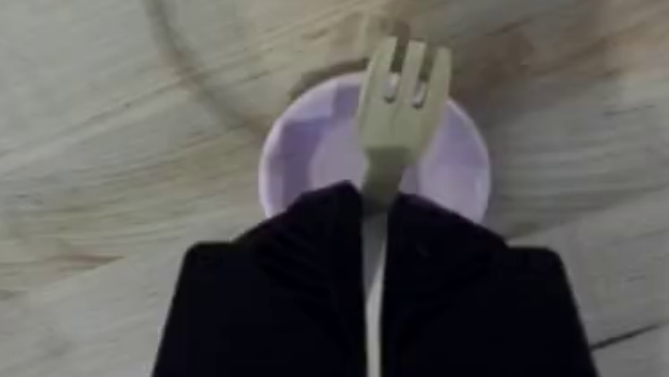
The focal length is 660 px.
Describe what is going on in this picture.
Two black gripper fingers are holding a pale, tan fork with its tines pointing away. Below it is a small round light purple dish, resting on a surface with a wood-grain look.
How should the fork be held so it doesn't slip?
Grip it firmly by the handle.
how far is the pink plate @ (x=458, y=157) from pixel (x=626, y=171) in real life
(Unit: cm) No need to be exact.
6 cm
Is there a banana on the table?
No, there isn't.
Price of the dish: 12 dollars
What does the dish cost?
12 dollars
